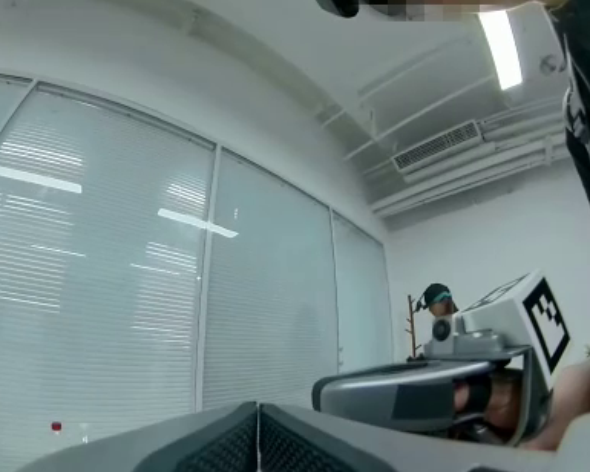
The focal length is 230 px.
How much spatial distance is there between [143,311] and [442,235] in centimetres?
279.9

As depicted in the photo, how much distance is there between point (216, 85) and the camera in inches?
61.54

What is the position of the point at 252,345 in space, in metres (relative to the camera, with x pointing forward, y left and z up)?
(1.089, 0.215, -0.566)

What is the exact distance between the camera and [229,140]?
1.456m

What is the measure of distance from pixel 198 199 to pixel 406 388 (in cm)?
123.3

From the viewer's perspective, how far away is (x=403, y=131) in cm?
244.8

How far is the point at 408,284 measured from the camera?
2471 mm

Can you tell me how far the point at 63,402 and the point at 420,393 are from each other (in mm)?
1067

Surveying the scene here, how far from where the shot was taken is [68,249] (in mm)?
653

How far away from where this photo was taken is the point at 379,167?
8.794ft

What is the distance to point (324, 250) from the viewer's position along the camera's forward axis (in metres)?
1.798

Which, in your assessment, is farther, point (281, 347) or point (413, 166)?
point (413, 166)

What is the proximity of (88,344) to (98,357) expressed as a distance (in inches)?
2.69

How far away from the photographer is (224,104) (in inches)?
60.74

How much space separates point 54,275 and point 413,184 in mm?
2905

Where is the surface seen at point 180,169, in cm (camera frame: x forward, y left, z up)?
(114.3, 58.9, 37.4)

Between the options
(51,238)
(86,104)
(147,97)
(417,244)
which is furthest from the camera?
(417,244)

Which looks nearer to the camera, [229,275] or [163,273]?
[163,273]

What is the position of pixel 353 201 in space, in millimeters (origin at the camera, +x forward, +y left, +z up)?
(2404, -590, 356)

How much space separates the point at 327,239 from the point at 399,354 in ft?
5.230

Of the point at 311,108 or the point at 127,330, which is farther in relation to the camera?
the point at 311,108

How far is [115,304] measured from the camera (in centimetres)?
71.7

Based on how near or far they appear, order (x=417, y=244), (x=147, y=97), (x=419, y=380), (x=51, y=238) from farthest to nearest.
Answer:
(x=417, y=244) → (x=147, y=97) → (x=51, y=238) → (x=419, y=380)
